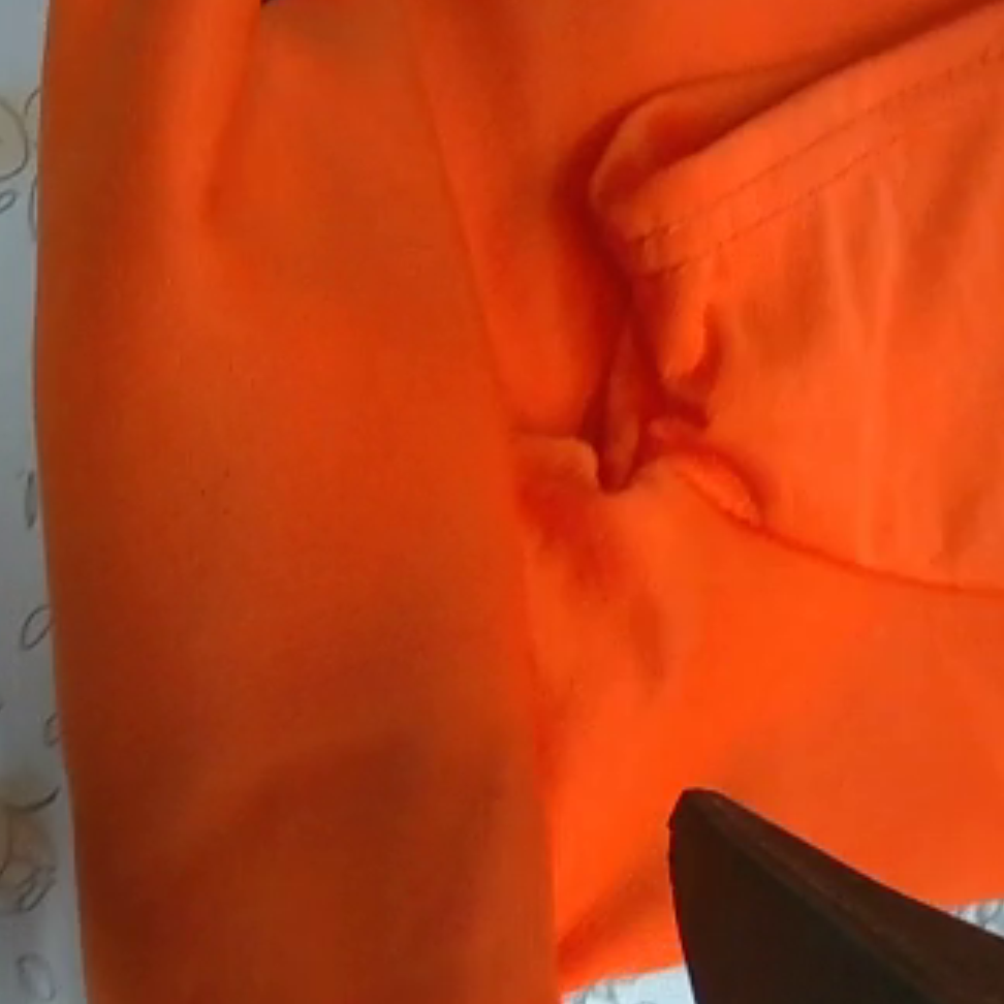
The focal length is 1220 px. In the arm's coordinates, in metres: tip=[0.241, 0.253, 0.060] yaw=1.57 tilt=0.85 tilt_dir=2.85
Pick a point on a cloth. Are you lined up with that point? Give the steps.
Cloth: pixel (627, 357)
Spot straight below the gripper: (324, 820)
Error right in the picture ≈ 0.062 m
Error up in the picture ≈ 0.065 m
Picture right, in the arm's axes = (cos(yaw), sin(yaw)) = (cos(1.57), sin(1.57)) = (0.001, 1.000)
Picture up, in the arm's axes = (-sin(yaw), cos(yaw)) = (-1.000, 0.001)
Move = error right * picture right + error up * picture up = 0.062 * (0.001, 1.000) + 0.065 * (-1.000, 0.001) = (-0.065, 0.062) m
Goal = tip + move = (0.241, 0.253) + (-0.065, 0.062) = (0.176, 0.315) m
Distance to move = sqrt((-0.065)^2 + 0.062^2) = 0.090 m
Lined up (within 0.02 m)? 0.090 >= 0.02, so no
